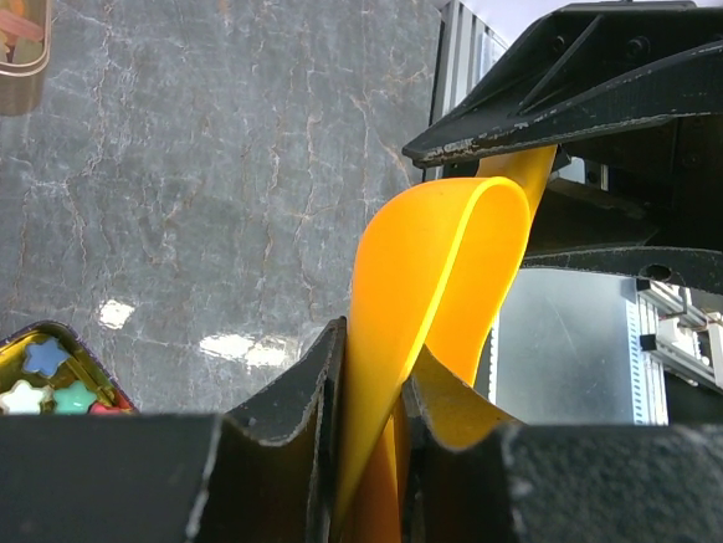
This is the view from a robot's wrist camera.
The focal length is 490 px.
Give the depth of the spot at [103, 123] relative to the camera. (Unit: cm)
37.7 cm
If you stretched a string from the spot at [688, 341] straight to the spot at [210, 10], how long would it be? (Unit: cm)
100.5 cm
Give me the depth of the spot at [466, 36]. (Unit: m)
0.722 m
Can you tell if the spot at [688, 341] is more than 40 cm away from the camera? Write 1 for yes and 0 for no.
1
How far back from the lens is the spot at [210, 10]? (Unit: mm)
460 mm
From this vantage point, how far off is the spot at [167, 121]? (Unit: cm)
40.8 cm
